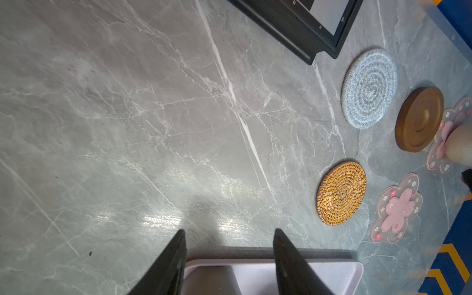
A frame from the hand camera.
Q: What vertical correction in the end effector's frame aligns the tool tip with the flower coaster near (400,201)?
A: 16.4 cm down.
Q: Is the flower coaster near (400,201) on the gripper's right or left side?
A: Right.
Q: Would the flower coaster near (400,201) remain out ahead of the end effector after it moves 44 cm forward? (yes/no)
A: No.
